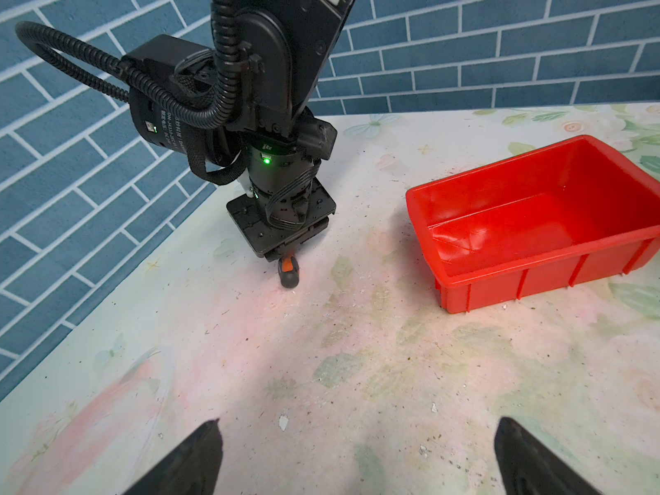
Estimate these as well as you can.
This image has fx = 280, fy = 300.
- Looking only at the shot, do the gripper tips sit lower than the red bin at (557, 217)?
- Yes
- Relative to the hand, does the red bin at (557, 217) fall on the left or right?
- Right
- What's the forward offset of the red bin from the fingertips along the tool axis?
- 23.2 centimeters
